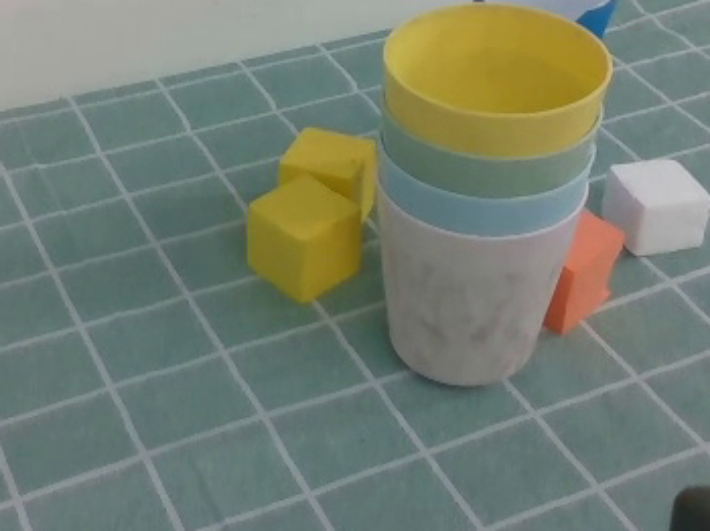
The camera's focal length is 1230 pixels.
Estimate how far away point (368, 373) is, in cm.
49.5
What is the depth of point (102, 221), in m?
0.576
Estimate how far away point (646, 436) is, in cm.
46.9
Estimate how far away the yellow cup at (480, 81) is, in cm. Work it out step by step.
Physical span ≈ 7.5 cm
Endpoints: (386, 81), (607, 81)
Span in pixels = 607 − 386 = 221 px
Distance from the camera = focal length × physical span / span in pixels = 1230 × 7.5 / 221 = 41.7 cm
